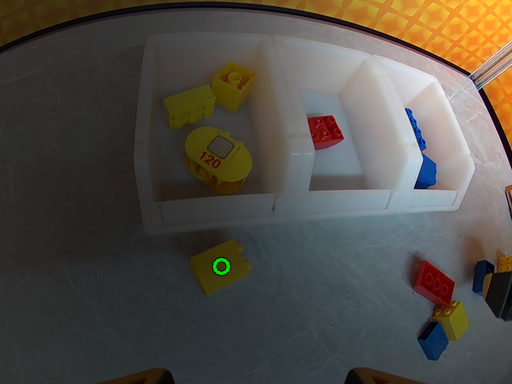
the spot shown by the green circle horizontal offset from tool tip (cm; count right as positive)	-1.3
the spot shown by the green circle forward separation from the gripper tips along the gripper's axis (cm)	13.1
